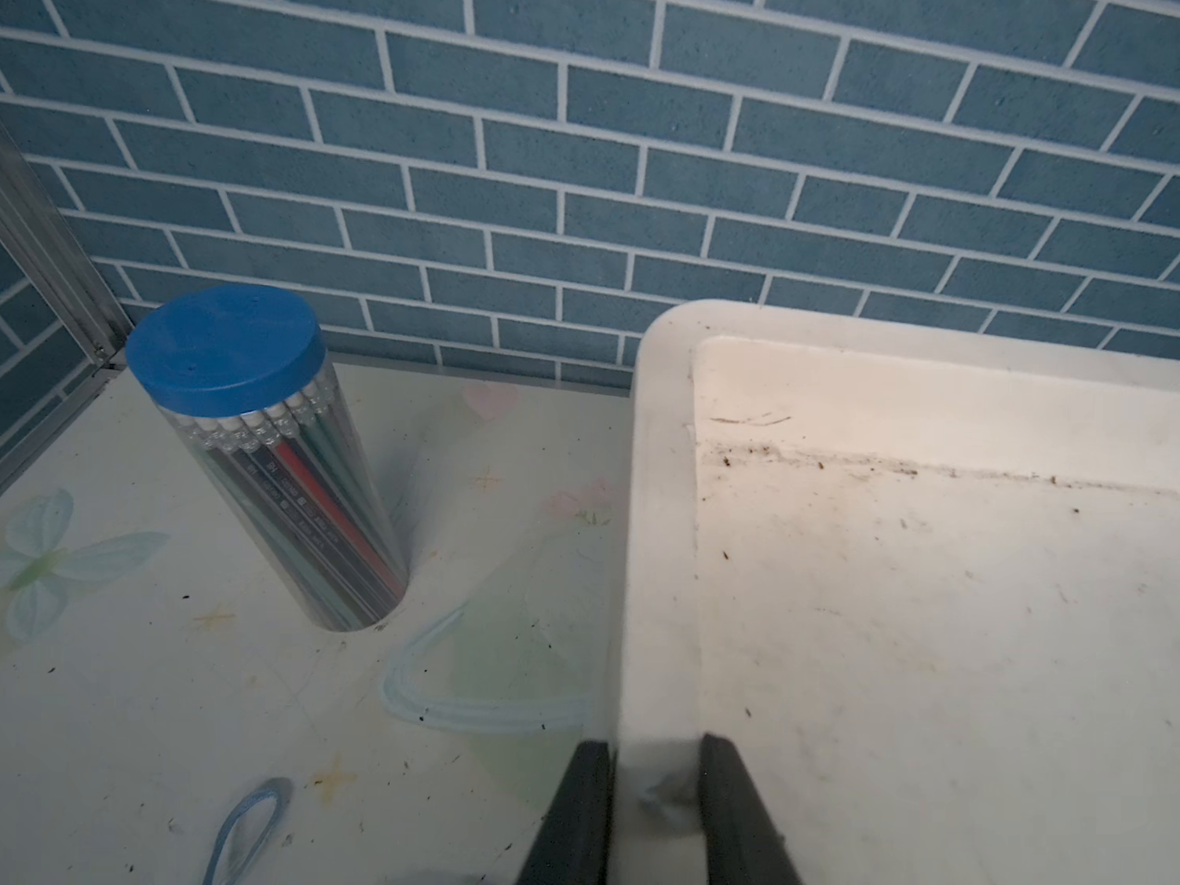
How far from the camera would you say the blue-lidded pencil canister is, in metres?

Maybe 0.216m.

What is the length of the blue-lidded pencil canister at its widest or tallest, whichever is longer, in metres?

I'd guess 0.203m.

